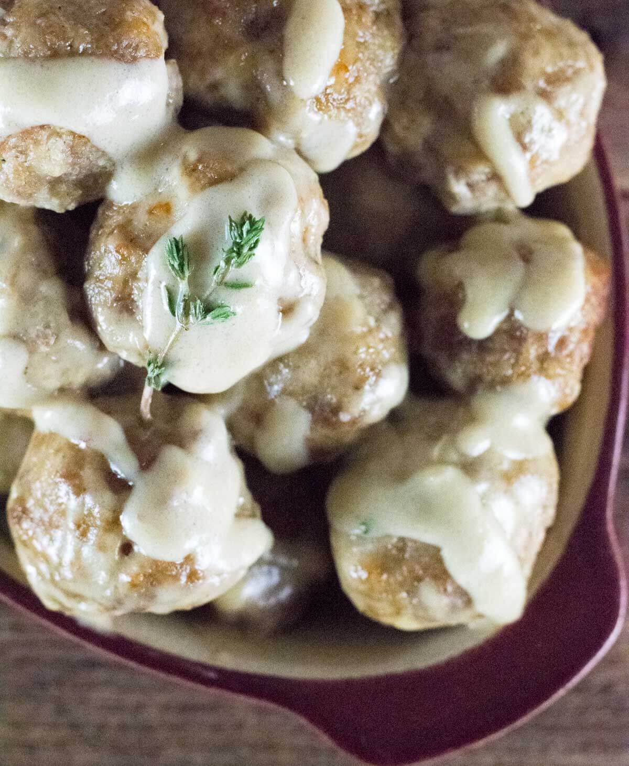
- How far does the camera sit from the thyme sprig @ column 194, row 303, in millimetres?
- About 189 mm.
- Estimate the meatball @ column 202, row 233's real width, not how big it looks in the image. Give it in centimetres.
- It measures about 3.8 cm.
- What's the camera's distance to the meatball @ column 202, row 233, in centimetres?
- It's about 19.0 cm away.
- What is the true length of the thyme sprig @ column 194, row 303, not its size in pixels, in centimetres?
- around 3.5 cm
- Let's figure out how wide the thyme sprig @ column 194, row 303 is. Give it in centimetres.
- It's about 1.3 cm across.
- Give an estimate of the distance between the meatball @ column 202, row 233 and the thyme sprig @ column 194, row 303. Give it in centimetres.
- About 1.1 cm.
